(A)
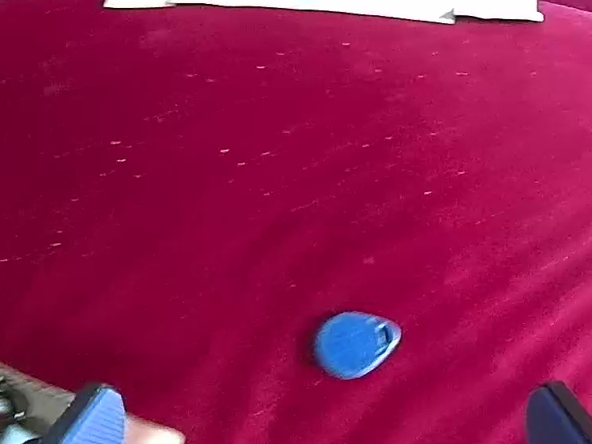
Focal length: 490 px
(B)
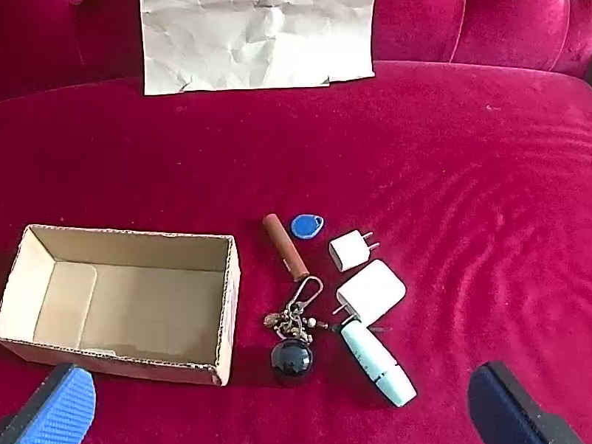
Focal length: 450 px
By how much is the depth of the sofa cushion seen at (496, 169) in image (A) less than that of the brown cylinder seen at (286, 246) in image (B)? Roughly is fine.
20 cm
